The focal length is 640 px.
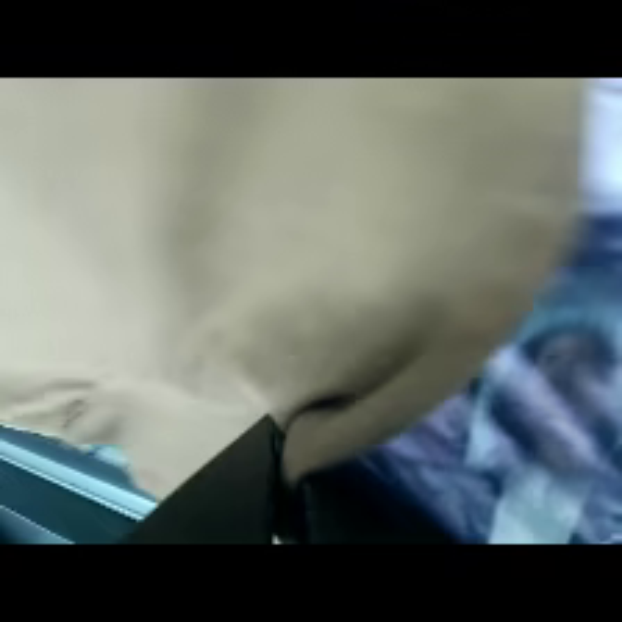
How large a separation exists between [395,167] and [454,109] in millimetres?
21

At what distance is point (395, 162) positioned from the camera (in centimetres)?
15.1

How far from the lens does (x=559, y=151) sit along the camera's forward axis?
129mm

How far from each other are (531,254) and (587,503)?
0.10m

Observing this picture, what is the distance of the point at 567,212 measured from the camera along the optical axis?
0.452ft

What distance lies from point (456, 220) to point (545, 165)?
26mm

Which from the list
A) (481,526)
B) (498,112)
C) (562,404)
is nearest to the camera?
(498,112)

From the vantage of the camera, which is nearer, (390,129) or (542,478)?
(390,129)

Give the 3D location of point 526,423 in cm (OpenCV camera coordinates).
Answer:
(7.7, 2.3, 19.2)

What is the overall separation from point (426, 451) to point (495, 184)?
113 millimetres

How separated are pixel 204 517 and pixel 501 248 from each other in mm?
97

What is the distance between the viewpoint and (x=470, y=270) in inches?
6.41

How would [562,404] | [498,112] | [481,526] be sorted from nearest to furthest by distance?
[498,112]
[562,404]
[481,526]

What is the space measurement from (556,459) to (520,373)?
37 millimetres

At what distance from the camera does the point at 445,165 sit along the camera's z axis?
14.5 centimetres

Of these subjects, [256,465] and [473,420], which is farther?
[473,420]

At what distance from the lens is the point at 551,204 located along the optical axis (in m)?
0.14

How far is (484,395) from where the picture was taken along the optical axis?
7.58 inches

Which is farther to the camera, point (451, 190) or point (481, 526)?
point (481, 526)

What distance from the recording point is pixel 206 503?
111mm

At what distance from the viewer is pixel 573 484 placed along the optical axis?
0.656 ft

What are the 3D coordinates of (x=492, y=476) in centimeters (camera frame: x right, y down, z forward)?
(7.6, 4.5, 21.8)

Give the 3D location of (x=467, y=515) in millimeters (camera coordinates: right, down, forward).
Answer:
(75, 64, 242)
